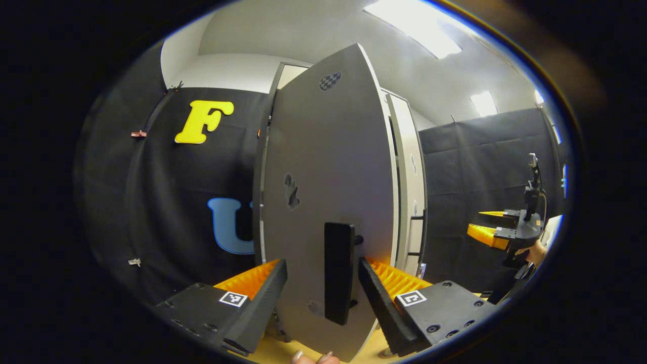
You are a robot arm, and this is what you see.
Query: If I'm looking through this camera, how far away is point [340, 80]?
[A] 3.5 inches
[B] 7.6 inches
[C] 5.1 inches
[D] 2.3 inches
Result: [B] 7.6 inches
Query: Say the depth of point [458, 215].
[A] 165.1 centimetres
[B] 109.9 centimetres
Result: [B] 109.9 centimetres
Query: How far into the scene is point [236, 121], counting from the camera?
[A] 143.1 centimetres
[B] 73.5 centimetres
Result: [B] 73.5 centimetres
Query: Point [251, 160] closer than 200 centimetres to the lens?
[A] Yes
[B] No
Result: [A] Yes
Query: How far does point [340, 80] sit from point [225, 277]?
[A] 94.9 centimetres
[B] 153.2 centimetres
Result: [A] 94.9 centimetres
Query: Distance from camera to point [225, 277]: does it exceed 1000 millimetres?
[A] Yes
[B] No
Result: [B] No
